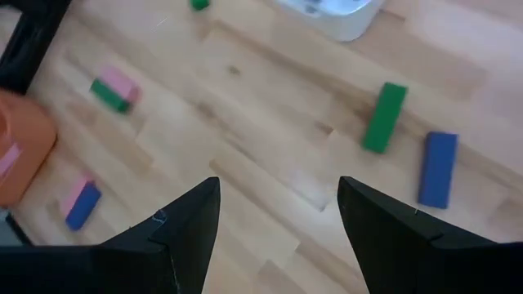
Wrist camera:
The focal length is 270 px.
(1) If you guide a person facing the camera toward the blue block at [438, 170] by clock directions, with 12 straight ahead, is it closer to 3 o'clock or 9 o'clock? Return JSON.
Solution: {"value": "9 o'clock"}
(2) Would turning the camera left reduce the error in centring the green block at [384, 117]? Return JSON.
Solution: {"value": "no"}
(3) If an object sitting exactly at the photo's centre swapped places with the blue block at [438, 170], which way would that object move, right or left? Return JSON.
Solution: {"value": "right"}
